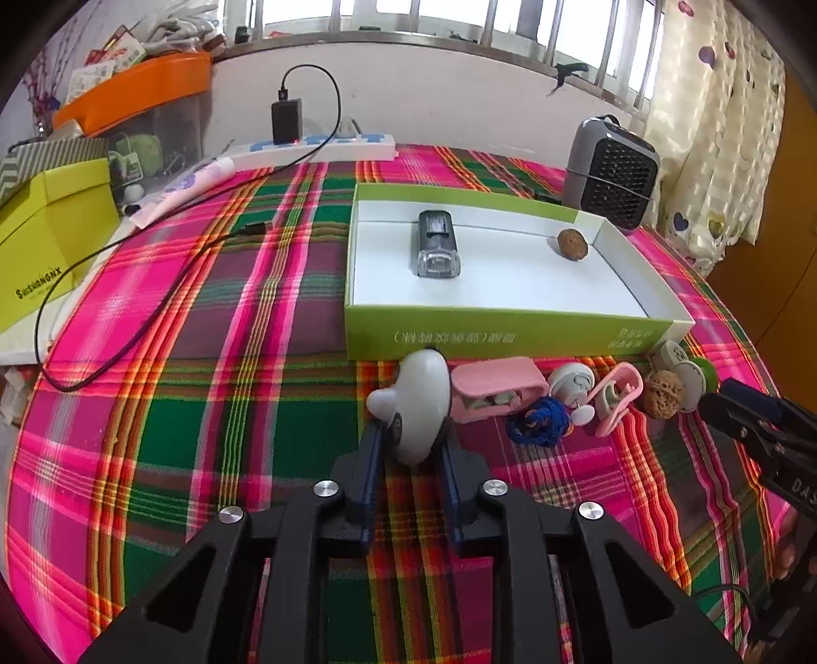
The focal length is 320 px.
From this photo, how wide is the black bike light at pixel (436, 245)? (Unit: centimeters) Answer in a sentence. From the image, the width of the black bike light at pixel (436, 245) is estimated at 2.4 centimeters.
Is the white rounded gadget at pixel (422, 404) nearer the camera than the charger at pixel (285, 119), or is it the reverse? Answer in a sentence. Comparing how far the white rounded gadget at pixel (422, 404) and the charger at pixel (285, 119) are from the camera, the nearer is the white rounded gadget.
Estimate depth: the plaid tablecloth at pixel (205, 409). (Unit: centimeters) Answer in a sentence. Relative to the camera, the plaid tablecloth at pixel (205, 409) sits at a depth of 12.5 centimeters.
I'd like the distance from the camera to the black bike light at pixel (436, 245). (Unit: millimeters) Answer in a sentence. The camera is separated from the black bike light at pixel (436, 245) by 187 millimeters.
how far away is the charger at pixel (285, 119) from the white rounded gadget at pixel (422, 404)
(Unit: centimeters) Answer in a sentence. As the crow flies, the white rounded gadget at pixel (422, 404) to the charger at pixel (285, 119) is 41.8 centimeters.
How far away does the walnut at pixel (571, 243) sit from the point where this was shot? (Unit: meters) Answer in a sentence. The z-distance from the camera to the walnut at pixel (571, 243) is 0.229 meters.
